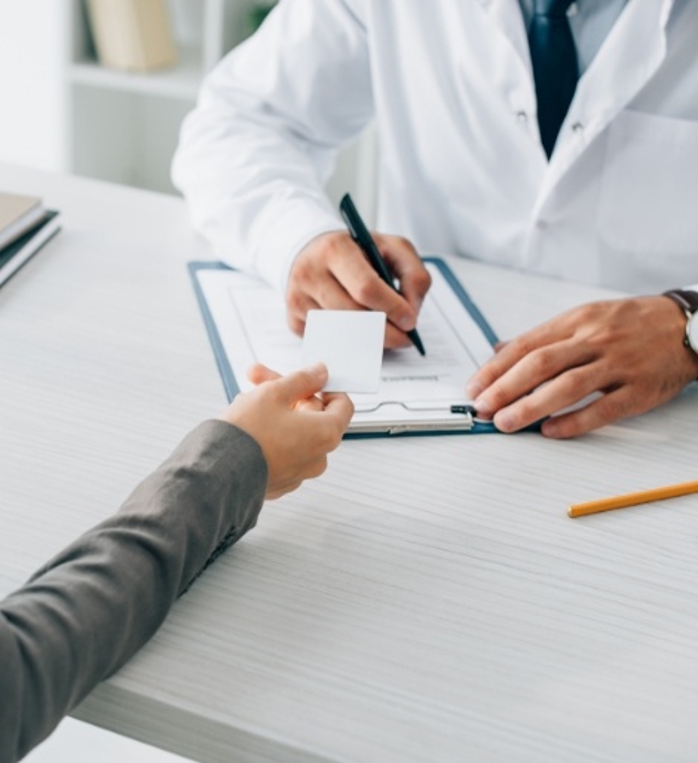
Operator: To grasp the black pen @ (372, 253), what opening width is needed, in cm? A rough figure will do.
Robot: It's about 1 centimetre across.
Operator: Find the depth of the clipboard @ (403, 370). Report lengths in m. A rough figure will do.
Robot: Close to 1.29 metres.
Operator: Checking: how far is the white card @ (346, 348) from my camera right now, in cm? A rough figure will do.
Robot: Looks like 126 centimetres.
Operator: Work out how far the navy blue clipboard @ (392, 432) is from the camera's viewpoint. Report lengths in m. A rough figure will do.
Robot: About 1.22 metres.
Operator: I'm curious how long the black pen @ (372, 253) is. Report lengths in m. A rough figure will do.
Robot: I'd say 0.14 metres.
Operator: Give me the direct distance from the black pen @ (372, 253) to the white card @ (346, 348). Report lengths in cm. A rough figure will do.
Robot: The distance is about 13 centimetres.
